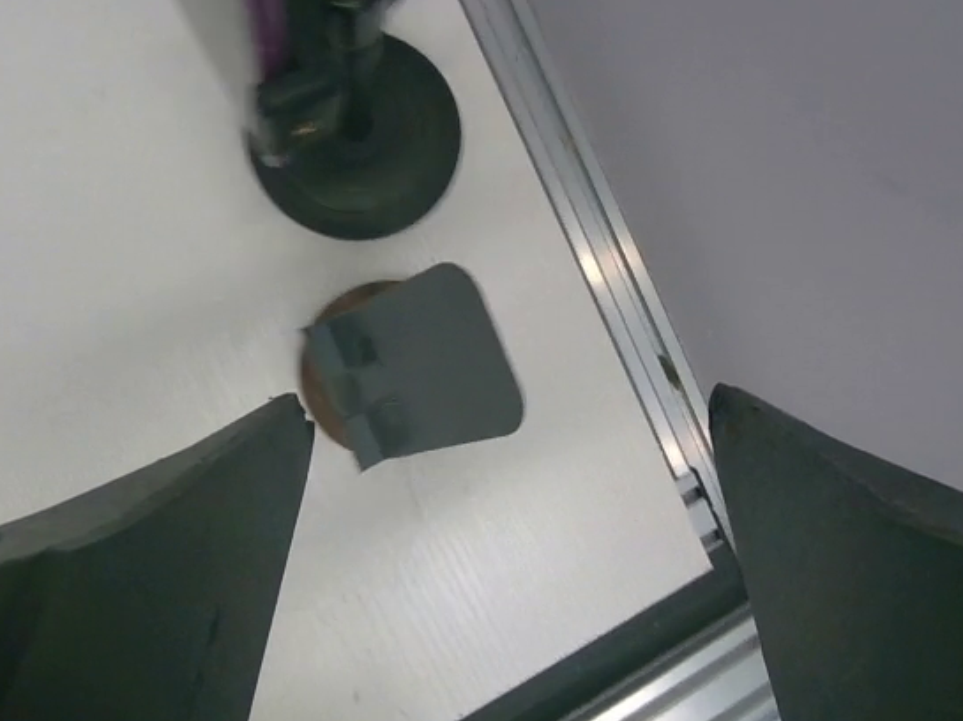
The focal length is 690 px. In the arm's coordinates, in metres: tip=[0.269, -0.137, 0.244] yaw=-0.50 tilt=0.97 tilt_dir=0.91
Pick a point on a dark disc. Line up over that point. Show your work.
Dark disc: at (364, 186)
Going straight down, the gripper lands at: (447, 384)
Offset right in the image ≈ -0.032 m
Offset up in the image ≈ 0.099 m
Image right, in the arm's axes = (cos(yaw), sin(yaw)) = (cos(-0.50), sin(-0.50)) = (0.878, -0.479)
Image up, in the arm's axes = (-sin(yaw), cos(yaw)) = (0.479, 0.878)
Move = offset right × image right + offset up × image up = -0.032 × (0.878, -0.479) + 0.099 × (0.479, 0.878) = (0.019, 0.102) m
New position = tip + move = (0.269, -0.137) + (0.019, 0.102) = (0.288, -0.035) m
Distance to move = √(0.019² + 0.102²) = 0.104 m
Lined up already (within 0.02 m)? 0.104 ≥ 0.02, so no
